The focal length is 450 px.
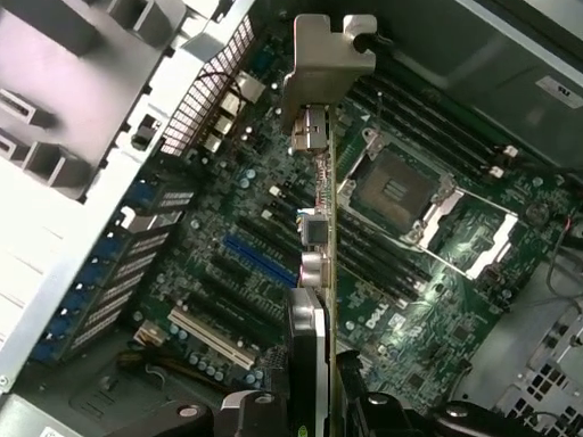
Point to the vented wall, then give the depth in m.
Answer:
[208, 90], 0.331 m

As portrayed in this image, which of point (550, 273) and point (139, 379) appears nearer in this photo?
point (139, 379)

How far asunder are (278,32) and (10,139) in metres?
0.256

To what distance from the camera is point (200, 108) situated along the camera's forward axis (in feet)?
1.112

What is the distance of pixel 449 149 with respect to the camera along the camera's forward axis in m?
0.390

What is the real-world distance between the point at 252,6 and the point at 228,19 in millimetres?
17

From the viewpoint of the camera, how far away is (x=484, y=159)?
15.26 inches

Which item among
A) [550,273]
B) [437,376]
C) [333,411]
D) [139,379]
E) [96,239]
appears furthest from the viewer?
[437,376]

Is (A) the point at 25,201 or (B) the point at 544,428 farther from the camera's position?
(A) the point at 25,201

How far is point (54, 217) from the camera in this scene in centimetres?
42.0

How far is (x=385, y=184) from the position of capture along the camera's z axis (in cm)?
39.2

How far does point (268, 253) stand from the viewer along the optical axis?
39.8 centimetres

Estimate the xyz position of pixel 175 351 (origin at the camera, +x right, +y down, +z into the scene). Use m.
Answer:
(-0.106, 0.122, 0.405)

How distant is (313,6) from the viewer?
0.349 metres

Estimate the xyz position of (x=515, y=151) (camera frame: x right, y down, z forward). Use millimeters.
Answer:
(186, -55, 374)

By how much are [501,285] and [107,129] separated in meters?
0.383

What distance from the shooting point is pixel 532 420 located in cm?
38.1

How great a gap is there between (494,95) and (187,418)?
331 mm
